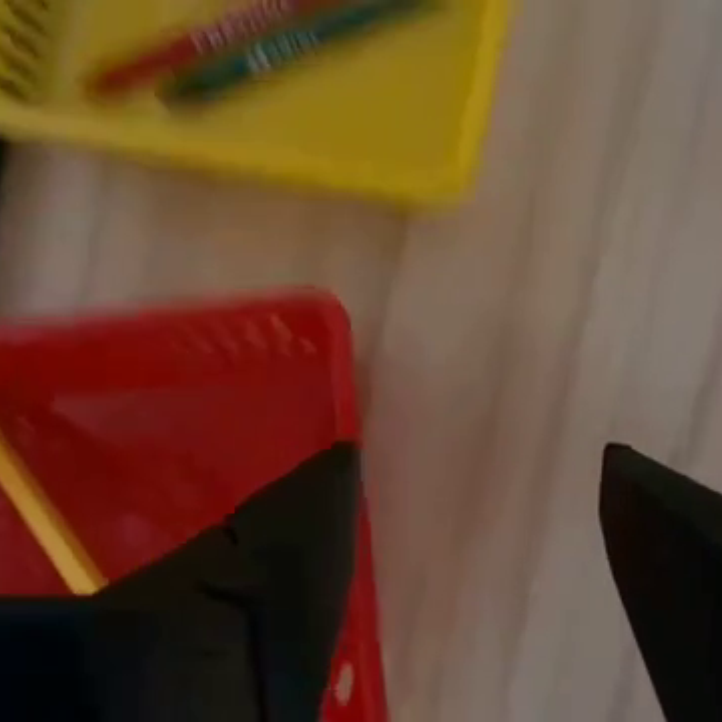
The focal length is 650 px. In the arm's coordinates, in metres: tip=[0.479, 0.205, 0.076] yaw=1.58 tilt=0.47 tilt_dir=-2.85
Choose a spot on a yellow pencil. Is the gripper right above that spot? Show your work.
Yellow pencil: at (59, 542)
Spot straight below the gripper: (506, 460)
Offset right in the image: about -0.109 m
Offset up in the image: about -0.020 m
Image right, in the arm's axes = (cos(yaw), sin(yaw)) = (cos(1.58), sin(1.58)) = (-0.009, 1.000)
Image up, in the arm's axes = (-sin(yaw), cos(yaw)) = (-1.000, -0.009)
Move = offset right * image right + offset up * image up = -0.109 * (-0.009, 1.000) + (-0.020) * (-1.000, -0.009) = (0.021, -0.109) m
Goal = tip + move = (0.479, 0.205) + (0.021, -0.109) = (0.500, 0.096) m
Length of the move = sqrt(0.021^2 + (-0.109)^2) = 0.111 m
Lined up (within 0.02 m)? 0.111 >= 0.02, so no
